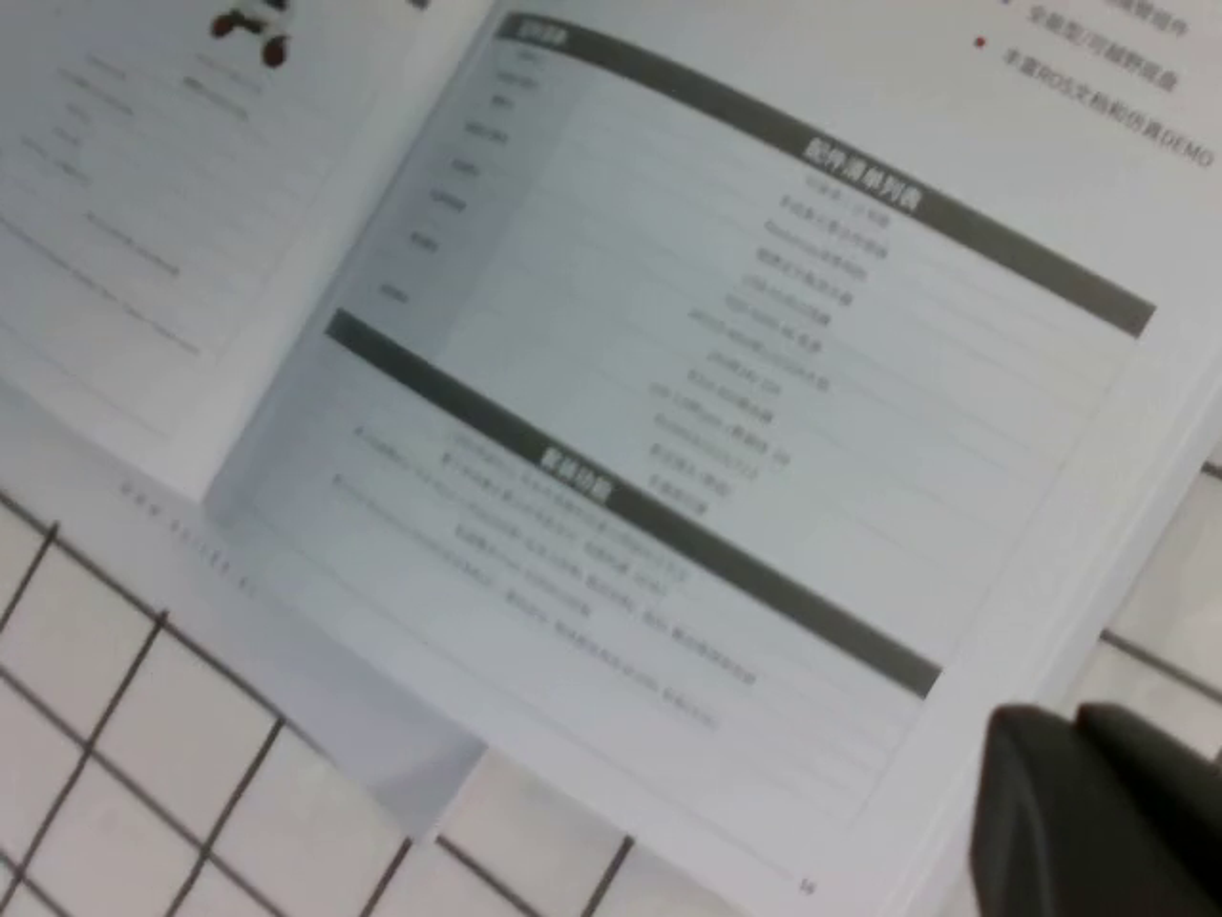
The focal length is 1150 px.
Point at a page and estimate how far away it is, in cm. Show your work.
Position in the image: (739, 411)
Opposite edges: (426, 135), (1141, 555)
Span in pixels = √((1141 − 426)² + (555 − 135)²) = 829 px
Actual span ≈ 17.8 cm
Distance = focal length × actual span ÷ span in pixels = 1150 × 17.8 ÷ 829 = 24.7 cm
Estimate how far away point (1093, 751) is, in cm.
10.4
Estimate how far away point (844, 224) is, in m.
0.230
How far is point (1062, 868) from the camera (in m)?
0.086
